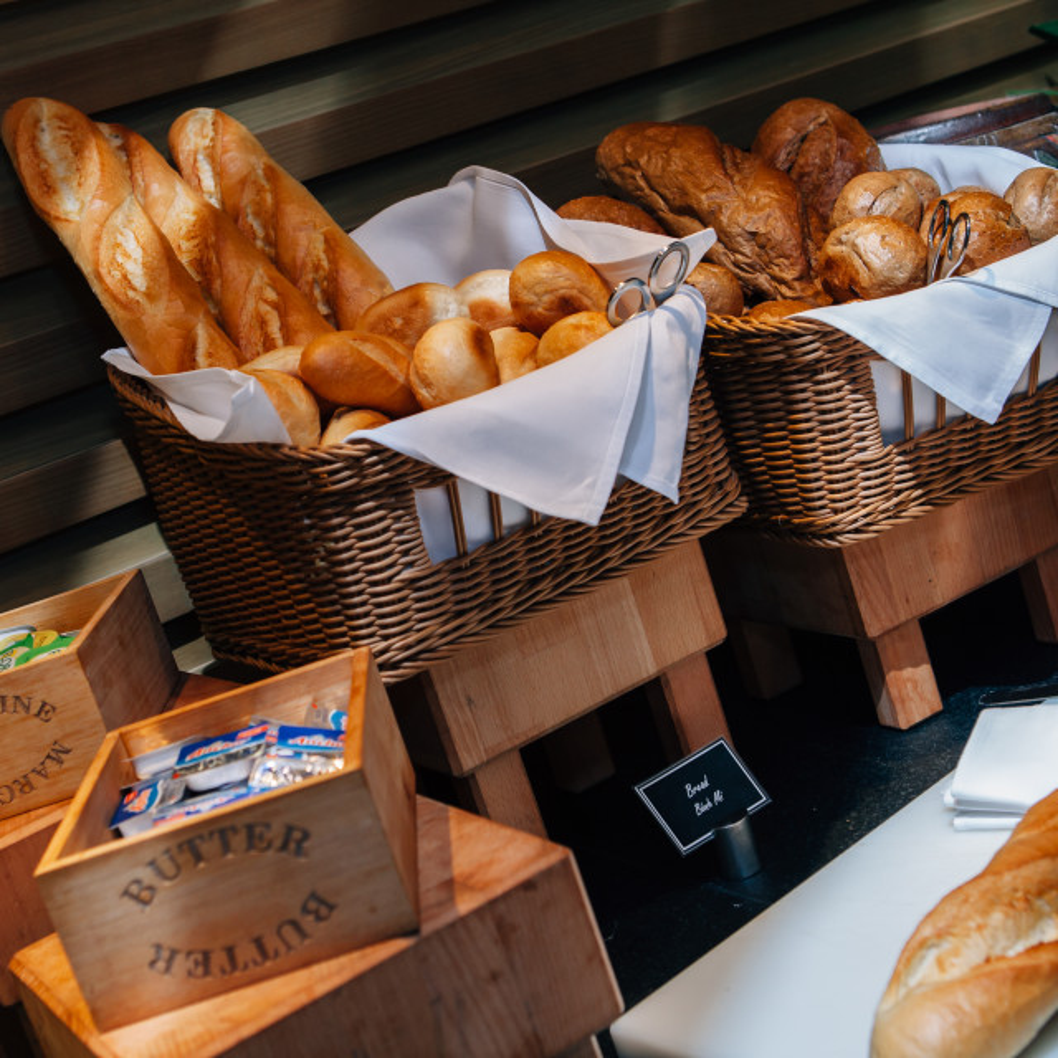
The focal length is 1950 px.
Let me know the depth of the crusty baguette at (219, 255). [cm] 155.8 centimeters.
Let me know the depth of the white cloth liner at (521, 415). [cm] 132.0 centimeters.
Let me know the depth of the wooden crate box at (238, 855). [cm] 106.4 centimeters.
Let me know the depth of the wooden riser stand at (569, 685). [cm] 147.4 centimeters.
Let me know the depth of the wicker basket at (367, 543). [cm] 133.5 centimeters.
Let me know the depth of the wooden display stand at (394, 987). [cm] 107.6 centimeters.
